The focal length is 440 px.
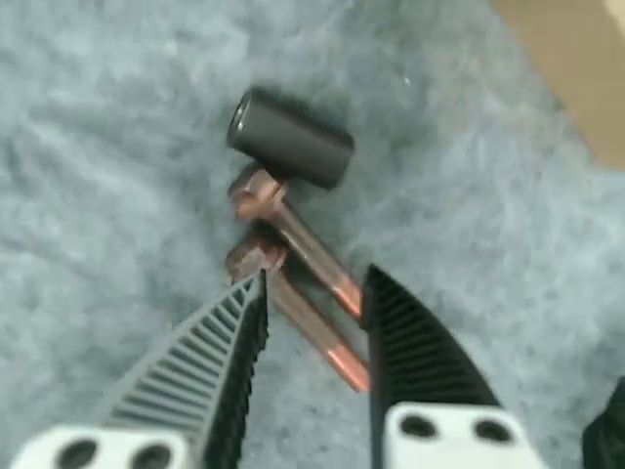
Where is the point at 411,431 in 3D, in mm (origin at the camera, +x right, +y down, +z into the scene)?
(19, 36, 80)

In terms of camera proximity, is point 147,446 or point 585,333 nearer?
point 147,446

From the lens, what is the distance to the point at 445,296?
0.539 ft

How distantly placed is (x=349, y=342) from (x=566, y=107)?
0.111m

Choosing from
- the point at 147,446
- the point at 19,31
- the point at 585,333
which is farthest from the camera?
the point at 585,333

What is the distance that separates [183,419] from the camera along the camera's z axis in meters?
0.079

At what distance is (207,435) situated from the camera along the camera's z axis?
0.076m

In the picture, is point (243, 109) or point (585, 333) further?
point (585, 333)

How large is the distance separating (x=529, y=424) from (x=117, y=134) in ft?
0.640

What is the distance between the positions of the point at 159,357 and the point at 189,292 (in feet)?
0.175

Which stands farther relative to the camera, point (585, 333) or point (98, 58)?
point (585, 333)

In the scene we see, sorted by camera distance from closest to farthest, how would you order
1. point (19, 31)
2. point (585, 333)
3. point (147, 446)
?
point (147, 446)
point (19, 31)
point (585, 333)

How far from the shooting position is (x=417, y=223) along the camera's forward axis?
15.4 centimetres

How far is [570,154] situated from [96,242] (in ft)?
0.528

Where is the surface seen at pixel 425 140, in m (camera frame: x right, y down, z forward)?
(0.040, -0.031, 0.146)

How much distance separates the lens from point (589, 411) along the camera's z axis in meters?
0.191

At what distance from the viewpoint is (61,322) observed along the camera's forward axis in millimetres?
143

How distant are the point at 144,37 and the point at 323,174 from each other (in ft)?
0.207

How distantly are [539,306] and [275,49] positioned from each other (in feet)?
0.441

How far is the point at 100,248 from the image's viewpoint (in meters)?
0.138

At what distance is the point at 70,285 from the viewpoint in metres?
0.140

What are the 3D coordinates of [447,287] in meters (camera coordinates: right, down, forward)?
(0.052, 0.020, 0.163)

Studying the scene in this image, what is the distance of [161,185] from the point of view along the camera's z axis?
135 mm
